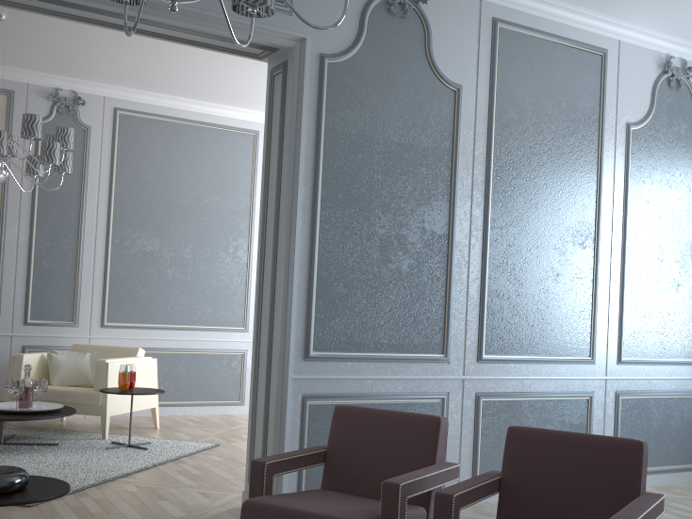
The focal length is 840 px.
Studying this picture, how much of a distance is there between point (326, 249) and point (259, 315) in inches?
18.1

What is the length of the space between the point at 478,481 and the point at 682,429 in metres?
3.04

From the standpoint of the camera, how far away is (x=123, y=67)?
6504 millimetres

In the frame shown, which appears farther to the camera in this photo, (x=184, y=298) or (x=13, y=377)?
(x=184, y=298)

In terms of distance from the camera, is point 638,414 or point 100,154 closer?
point 638,414

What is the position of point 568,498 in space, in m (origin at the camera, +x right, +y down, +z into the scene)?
(0.69, 0.75, 2.55)

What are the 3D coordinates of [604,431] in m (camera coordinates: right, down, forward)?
(1.51, 1.01, 4.77)

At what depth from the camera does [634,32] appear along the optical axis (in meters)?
4.93

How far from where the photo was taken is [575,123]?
4722mm

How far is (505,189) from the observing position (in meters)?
4.47

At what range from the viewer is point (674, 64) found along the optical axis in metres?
5.13

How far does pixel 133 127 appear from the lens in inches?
284

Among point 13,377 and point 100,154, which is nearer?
point 13,377

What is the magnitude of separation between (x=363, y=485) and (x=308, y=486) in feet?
3.21

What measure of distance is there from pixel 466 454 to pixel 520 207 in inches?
53.4

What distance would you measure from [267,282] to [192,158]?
371cm

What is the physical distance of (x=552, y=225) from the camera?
4.62 m

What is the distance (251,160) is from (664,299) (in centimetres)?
405

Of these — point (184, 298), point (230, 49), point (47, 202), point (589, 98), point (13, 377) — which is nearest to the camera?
point (230, 49)

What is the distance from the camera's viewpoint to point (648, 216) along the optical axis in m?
4.98

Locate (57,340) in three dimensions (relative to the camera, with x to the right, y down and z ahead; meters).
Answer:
(-2.32, 0.66, 6.88)

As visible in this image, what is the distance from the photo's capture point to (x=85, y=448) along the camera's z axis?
5.44m

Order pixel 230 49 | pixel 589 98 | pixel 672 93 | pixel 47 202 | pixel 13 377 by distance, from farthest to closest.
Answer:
pixel 47 202, pixel 13 377, pixel 672 93, pixel 589 98, pixel 230 49
